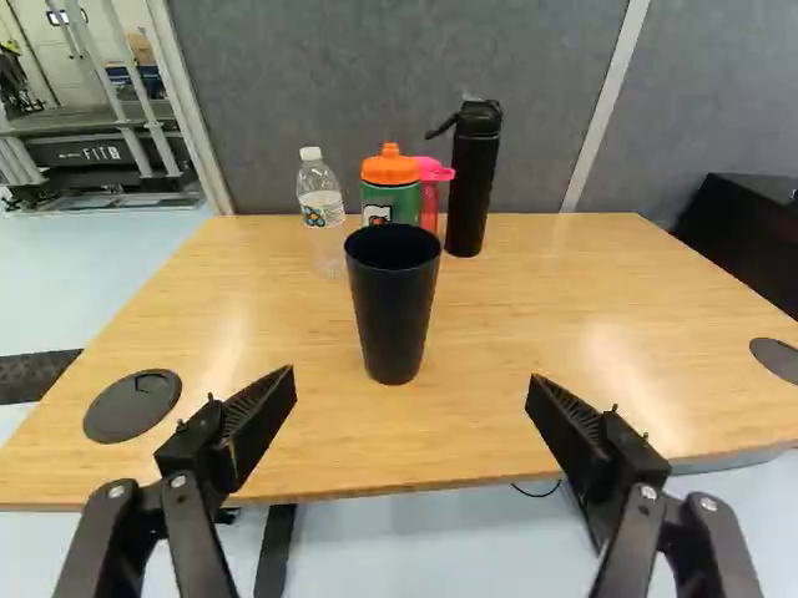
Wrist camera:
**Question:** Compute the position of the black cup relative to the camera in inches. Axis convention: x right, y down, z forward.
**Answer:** -0.7, -2.2, 12.7

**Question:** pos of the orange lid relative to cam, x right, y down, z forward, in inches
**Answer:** -1.0, -6.1, 12.8

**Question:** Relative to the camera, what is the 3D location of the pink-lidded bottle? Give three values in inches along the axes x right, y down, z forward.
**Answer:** 1.5, -8.6, 18.7

